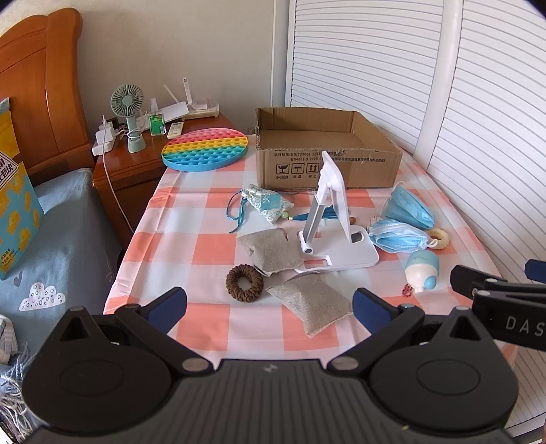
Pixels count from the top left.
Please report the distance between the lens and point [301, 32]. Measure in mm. 795 millimeters
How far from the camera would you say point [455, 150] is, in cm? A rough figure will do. 43 centimeters
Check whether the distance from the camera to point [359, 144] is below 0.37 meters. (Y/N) N
